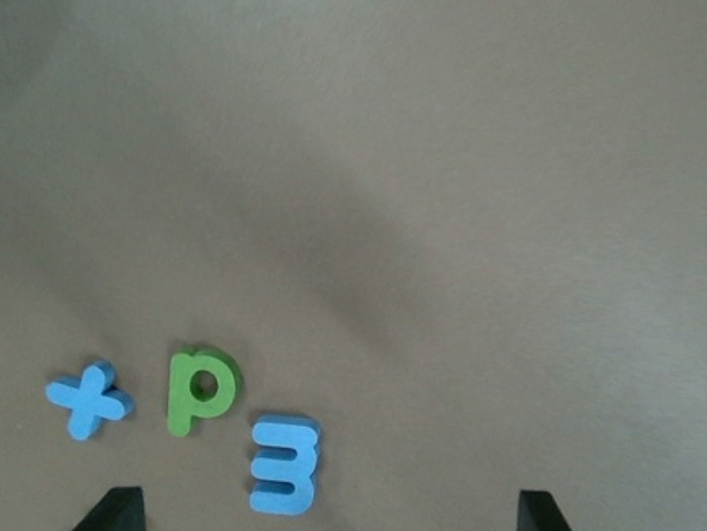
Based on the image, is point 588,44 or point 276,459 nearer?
point 588,44

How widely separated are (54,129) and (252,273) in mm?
85

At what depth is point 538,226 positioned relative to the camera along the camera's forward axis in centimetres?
21.9

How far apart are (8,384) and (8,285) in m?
0.039

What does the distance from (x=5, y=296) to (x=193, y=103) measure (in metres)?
0.101

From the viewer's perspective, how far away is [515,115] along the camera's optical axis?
21.4 cm

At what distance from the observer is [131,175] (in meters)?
0.226

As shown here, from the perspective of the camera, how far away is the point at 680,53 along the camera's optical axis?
0.207 metres

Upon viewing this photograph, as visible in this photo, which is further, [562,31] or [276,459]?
[276,459]

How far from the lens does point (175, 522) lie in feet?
0.810

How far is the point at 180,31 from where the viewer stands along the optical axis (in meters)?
0.217

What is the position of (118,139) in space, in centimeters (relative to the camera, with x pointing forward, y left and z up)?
(22.4, 8.2, 4.4)

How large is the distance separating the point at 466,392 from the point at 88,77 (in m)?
0.173

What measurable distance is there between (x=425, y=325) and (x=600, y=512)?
9.9cm

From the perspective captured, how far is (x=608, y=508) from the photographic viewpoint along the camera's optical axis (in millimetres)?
234

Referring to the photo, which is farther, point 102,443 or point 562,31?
point 102,443

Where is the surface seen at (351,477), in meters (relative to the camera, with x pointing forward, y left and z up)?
(0.239, 0.001, -0.081)

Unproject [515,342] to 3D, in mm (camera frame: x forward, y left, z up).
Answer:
(226, -58, -28)

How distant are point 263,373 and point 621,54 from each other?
6.55 inches

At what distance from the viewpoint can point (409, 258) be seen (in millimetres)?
224

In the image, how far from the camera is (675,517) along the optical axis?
0.233m
